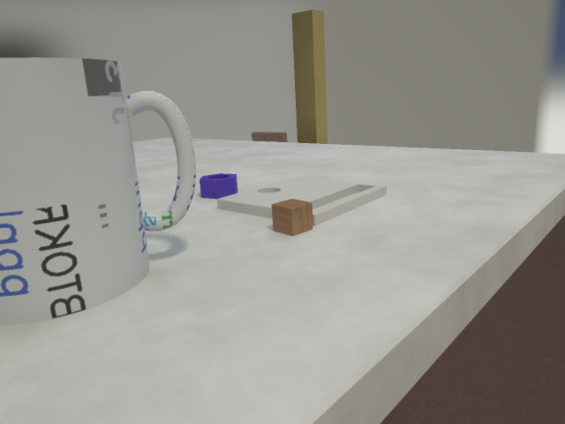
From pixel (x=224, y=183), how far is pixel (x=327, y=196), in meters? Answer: 0.100 m
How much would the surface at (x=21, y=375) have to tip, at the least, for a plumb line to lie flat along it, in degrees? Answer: 90°
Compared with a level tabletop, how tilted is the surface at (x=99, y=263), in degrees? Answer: 90°
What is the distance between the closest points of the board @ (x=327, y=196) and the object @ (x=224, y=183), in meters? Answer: 0.020 m
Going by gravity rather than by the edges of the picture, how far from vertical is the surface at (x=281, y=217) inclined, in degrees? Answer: 0°
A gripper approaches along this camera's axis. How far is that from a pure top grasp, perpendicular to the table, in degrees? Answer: 75°
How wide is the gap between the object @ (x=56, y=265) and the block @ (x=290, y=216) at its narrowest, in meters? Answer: 0.064 m
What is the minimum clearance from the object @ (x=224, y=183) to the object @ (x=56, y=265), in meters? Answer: 0.135 m
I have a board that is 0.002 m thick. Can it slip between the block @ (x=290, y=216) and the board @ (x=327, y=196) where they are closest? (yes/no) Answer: yes
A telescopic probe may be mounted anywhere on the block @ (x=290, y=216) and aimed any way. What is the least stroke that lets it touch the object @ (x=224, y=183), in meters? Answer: 0.112 m
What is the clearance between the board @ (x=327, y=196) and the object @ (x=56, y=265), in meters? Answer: 0.090 m
